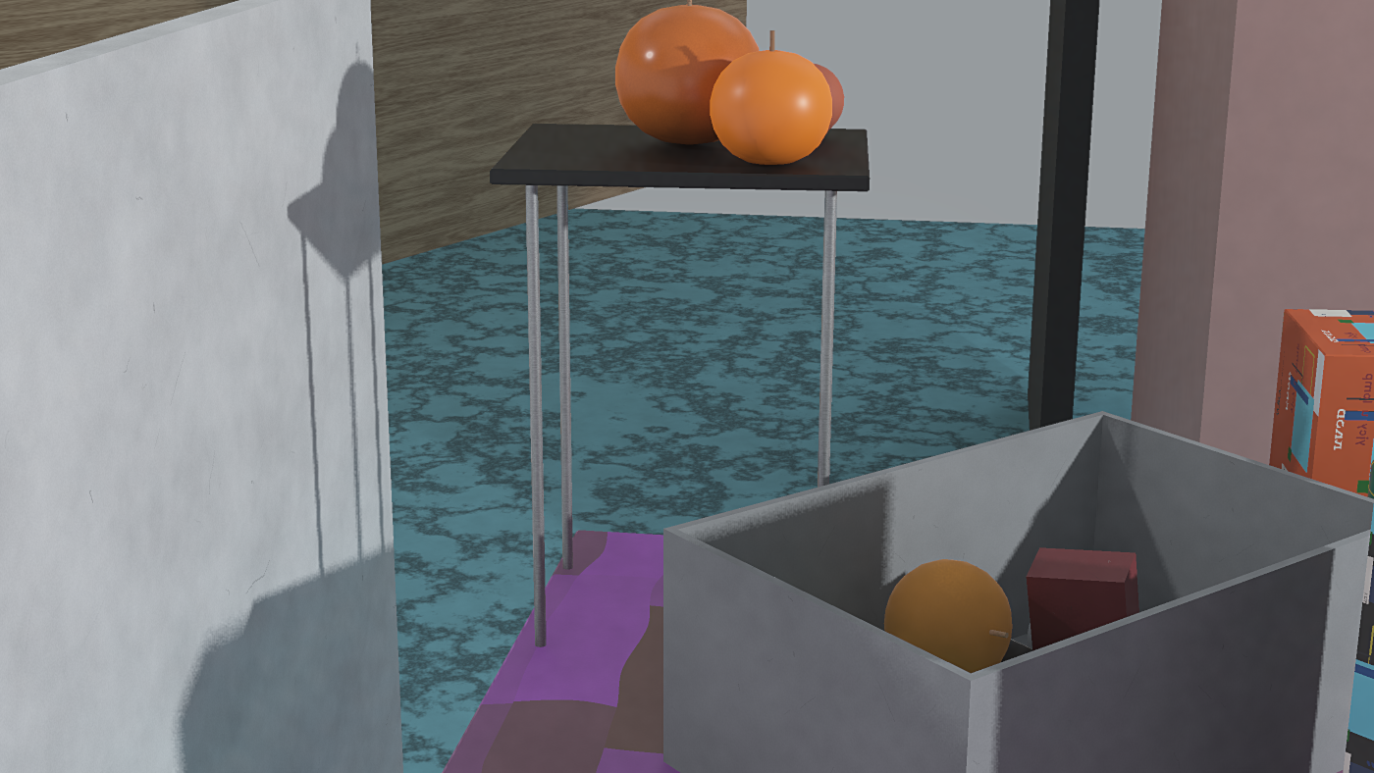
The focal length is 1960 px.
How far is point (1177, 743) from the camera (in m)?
0.851
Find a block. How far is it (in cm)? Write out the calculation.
Location: (1079, 592)
Edge pixels: (1028, 599), (1137, 592)
Span in pixels = sqrt((1137 - 1028)^2 + (599 - 592)^2) = 109 px
Actual span: about 5.1 cm
Depth = focal length * actual span / span in pixels = 1960 * 5.1 / 109 = 91.7 cm
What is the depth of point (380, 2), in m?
4.796
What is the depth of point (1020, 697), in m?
0.778
